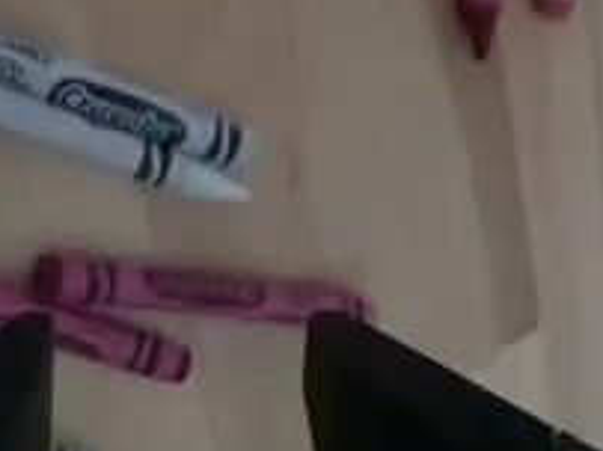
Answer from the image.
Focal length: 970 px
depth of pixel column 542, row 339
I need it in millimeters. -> 267
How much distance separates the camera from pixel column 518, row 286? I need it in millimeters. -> 257
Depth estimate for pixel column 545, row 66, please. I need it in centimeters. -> 23.9
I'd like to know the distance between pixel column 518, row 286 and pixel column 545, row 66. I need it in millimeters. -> 55
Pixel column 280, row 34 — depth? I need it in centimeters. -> 19.8
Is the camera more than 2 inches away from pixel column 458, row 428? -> Yes.
